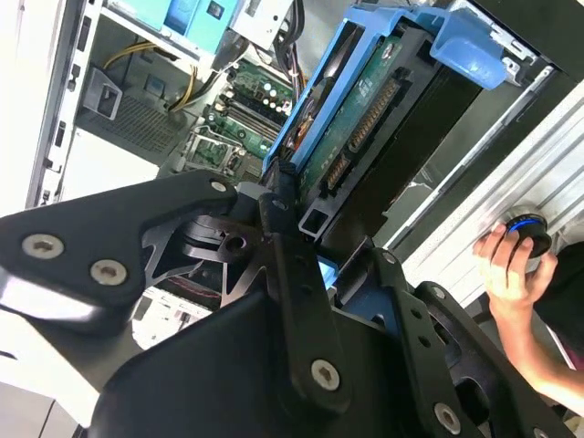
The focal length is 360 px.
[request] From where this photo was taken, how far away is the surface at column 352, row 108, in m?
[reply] It's 0.126 meters away.
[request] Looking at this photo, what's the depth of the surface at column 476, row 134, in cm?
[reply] 32.2 centimeters from the camera.
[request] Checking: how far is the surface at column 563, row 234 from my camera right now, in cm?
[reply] Close to 78.5 centimeters.
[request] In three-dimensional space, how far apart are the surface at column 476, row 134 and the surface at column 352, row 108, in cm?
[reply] It comes to 24.6 centimeters.
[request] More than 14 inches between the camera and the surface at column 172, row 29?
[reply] nope
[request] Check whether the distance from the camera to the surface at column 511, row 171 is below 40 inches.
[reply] yep
